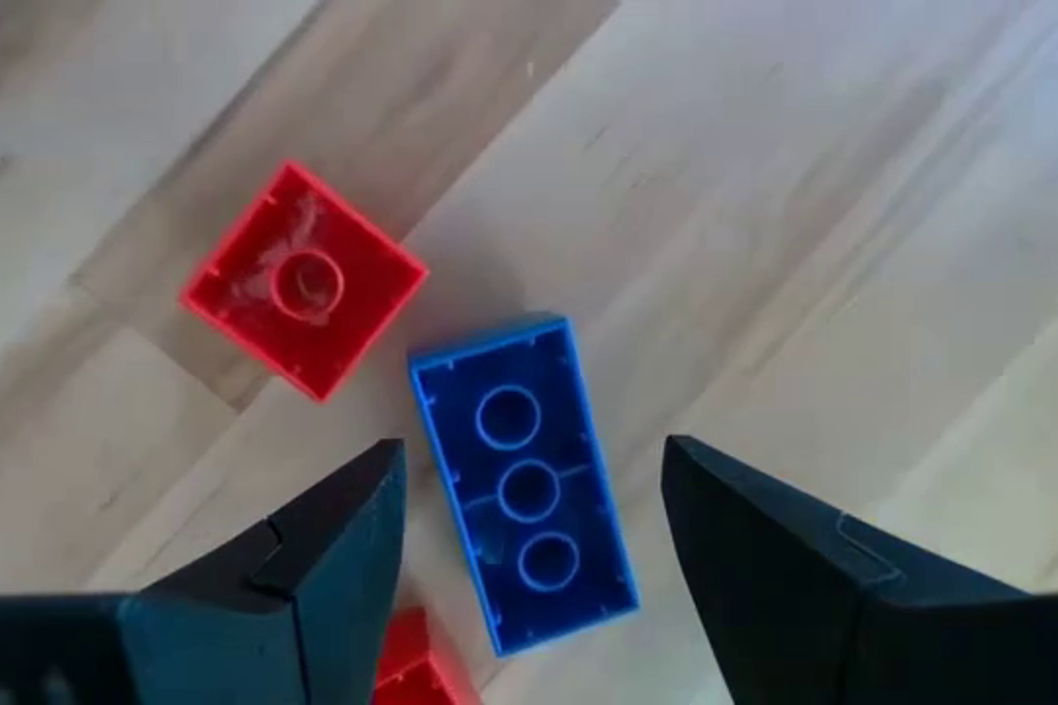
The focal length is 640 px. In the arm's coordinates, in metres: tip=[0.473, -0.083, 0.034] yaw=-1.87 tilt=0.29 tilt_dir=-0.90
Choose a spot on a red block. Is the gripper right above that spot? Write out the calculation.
Red block: pixel (302, 279)
Where the gripper would land: (518, 433)
Error right in the picture ≈ -0.041 m
Error up in the picture ≈ 0.031 m
Picture right, in the arm's axes = (cos(yaw), sin(yaw)) = (cos(-1.87), sin(-1.87)) = (-0.295, -0.956)
Picture up, in the arm's axes = (-sin(yaw), cos(yaw)) = (0.956, -0.295)
Move = error right * picture right + error up * picture up = -0.041 * (-0.295, -0.956) + 0.031 * (0.956, -0.295) = (0.042, 0.030) m
New position = tip + move = (0.473, -0.083) + (0.042, 0.030) = (0.515, -0.053) m
Length of the move = sqrt(0.042^2 + 0.030^2) = 0.052 m
Lined up (within 0.02 m)? 0.052 >= 0.02, so no
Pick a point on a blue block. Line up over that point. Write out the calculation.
Blue block: pixel (524, 480)
Where the gripper would land: (518, 433)
Error right in the picture ≈ 0.001 m
Error up in the picture ≈ -0.011 m
Picture right, in the arm's axes = (cos(yaw), sin(yaw)) = (cos(-1.87), sin(-1.87)) = (-0.295, -0.956)
Picture up, in the arm's axes = (-sin(yaw), cos(yaw)) = (0.956, -0.295)
Move = error right * picture right + error up * picture up = 0.001 * (-0.295, -0.956) + (-0.011) * (0.956, -0.295) = (-0.011, 0.002) m
New position = tip + move = (0.473, -0.083) + (-0.011, 0.002) = (0.462, -0.081) m
Length of the move = sqrt((-0.011)^2 + 0.002^2) = 0.011 m
Already lined up (within 0.02 m)? 0.011 < 0.02, so yes
